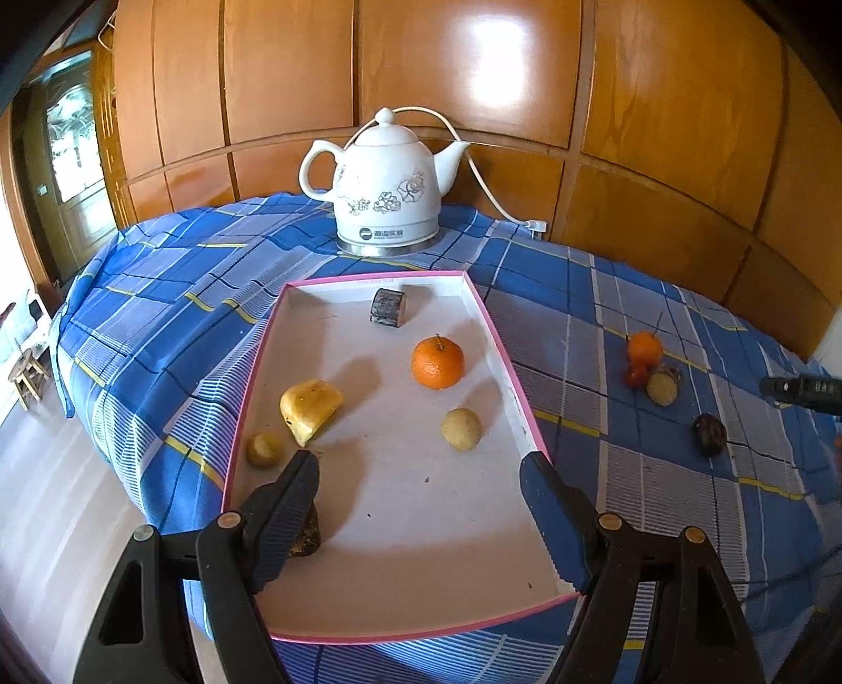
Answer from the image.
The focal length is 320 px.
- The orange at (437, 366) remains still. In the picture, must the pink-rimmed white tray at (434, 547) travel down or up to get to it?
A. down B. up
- B
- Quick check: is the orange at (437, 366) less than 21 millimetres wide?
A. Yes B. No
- B
